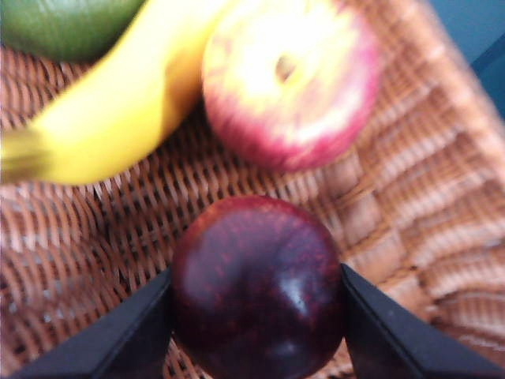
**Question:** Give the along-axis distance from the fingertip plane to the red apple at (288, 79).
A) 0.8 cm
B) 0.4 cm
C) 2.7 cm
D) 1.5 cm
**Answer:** C

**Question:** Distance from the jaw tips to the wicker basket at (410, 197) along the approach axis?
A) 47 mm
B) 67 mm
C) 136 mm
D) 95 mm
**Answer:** A

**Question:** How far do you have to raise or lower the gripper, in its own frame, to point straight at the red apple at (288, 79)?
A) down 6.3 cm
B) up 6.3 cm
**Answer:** B

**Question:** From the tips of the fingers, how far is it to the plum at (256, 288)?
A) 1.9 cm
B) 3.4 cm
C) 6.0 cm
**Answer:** B

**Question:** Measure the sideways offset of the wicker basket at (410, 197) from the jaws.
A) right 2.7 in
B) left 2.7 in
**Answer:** A

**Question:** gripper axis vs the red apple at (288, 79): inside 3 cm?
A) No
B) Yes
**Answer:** A

